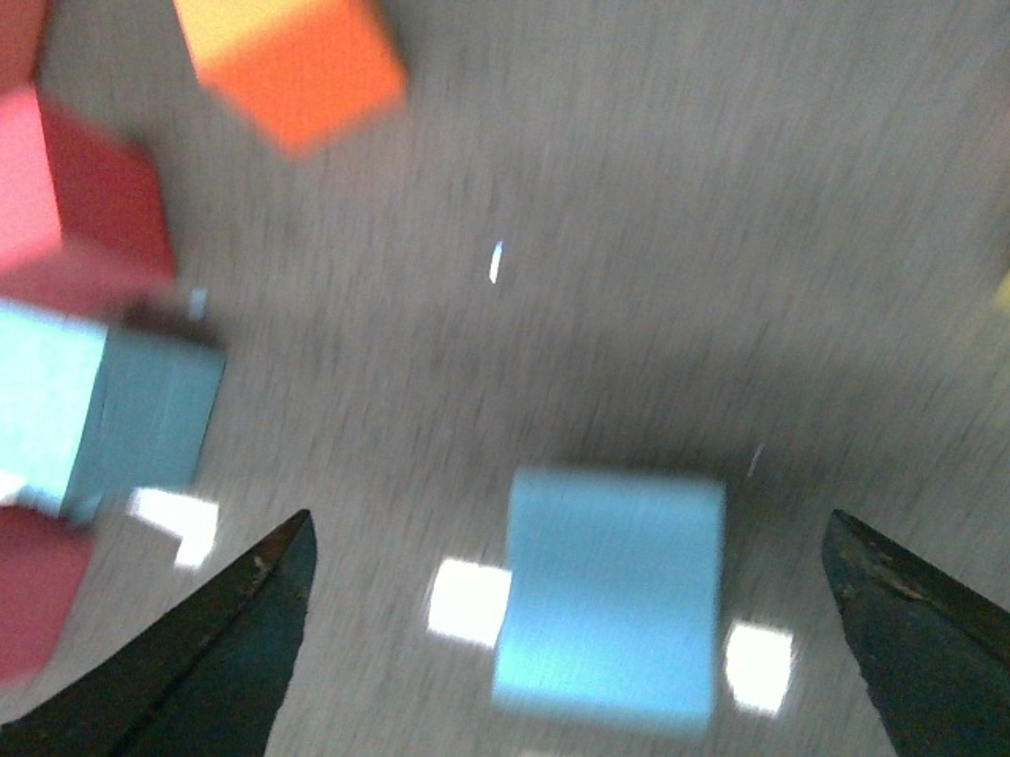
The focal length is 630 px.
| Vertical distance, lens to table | 22.6 centimeters. |
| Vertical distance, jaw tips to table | 12.5 centimeters. |
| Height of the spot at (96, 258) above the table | 3.6 centimeters. |
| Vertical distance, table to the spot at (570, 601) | 6.5 centimeters. |
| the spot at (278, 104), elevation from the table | 3.2 centimeters. |
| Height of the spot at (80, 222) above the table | 4.5 centimeters. |
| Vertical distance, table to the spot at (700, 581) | 6.5 centimeters. |
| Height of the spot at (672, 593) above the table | 6.5 centimeters. |
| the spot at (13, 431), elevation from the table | 6.0 centimeters. |
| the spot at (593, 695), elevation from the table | 6.5 centimeters. |
